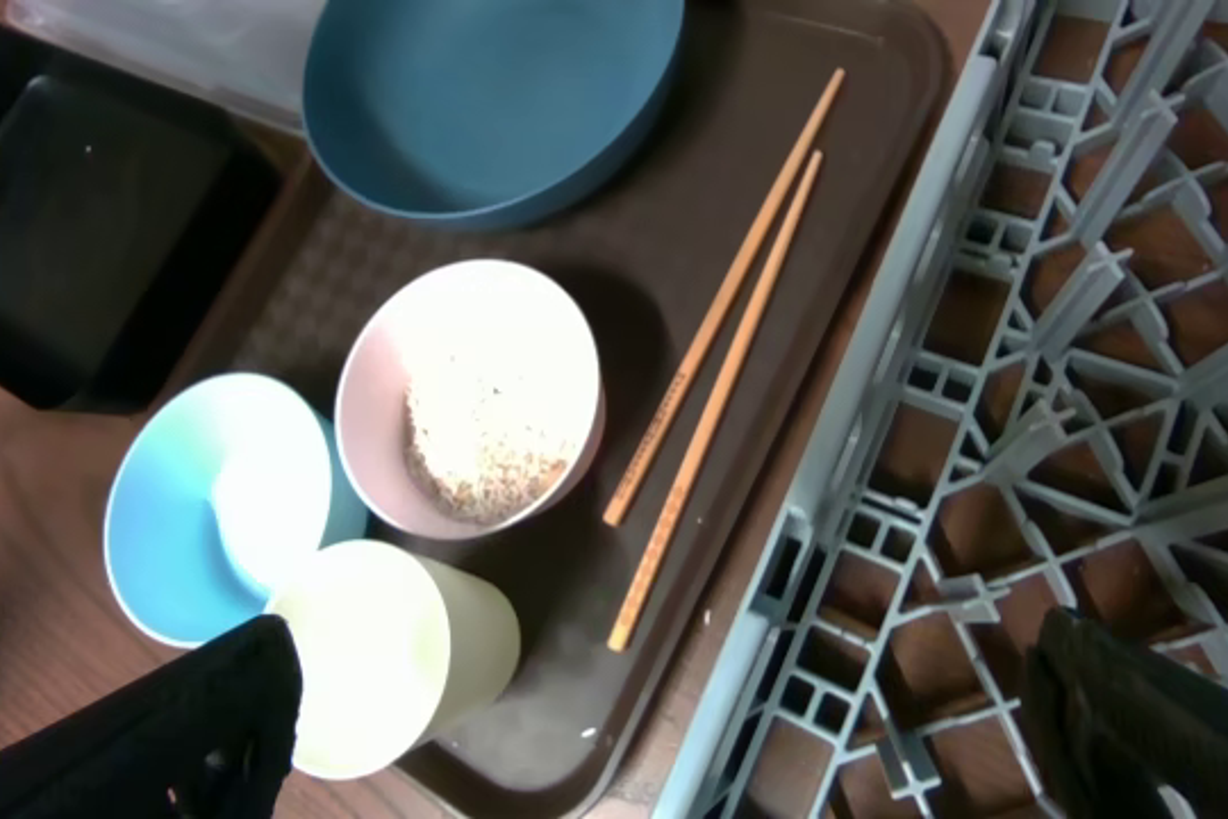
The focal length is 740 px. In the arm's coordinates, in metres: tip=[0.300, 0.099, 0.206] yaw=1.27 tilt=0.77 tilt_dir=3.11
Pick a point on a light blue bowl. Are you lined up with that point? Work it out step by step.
Light blue bowl: at (203, 501)
Where the gripper would land, going straight down: (756, 656)
Error right in the image ~ -0.285 m
Error up in the image ~ 0.068 m
Image right, in the arm's axes = (cos(yaw), sin(yaw)) = (cos(1.27), sin(1.27)) = (0.296, 0.955)
Image up, in the arm's axes = (-sin(yaw), cos(yaw)) = (-0.955, 0.296)
Move = error right * image right + error up * image up = -0.285 * (0.296, 0.955) + 0.068 * (-0.955, 0.296) = (-0.149, -0.252) m
Goal = tip + move = (0.300, 0.099) + (-0.149, -0.252) = (0.151, -0.153) m
Length of the move = sqrt((-0.149)**2 + (-0.252)**2) = 0.293 m
Lined up (within 0.02 m)? 0.293 >= 0.02, so no
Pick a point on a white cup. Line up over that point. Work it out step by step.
White cup: at (396, 660)
Where the gripper would land, going straight down: (756, 656)
Error right in the image ~ -0.122 m
Error up in the image ~ -0.003 m
Image right, in the arm's axes = (cos(yaw), sin(yaw)) = (cos(1.27), sin(1.27)) = (0.296, 0.955)
Image up, in the arm's axes = (-sin(yaw), cos(yaw)) = (-0.955, 0.296)
Move = error right * image right + error up * image up = -0.122 * (0.296, 0.955) + (-0.003) * (-0.955, 0.296) = (-0.033, -0.117) m
Goal = tip + move = (0.300, 0.099) + (-0.033, -0.117) = (0.267, -0.018) m
Length of the move = sqrt((-0.033)**2 + (-0.117)**2) = 0.122 m
Lined up before moving (within 0.02 m)? 0.122 >= 0.02, so no
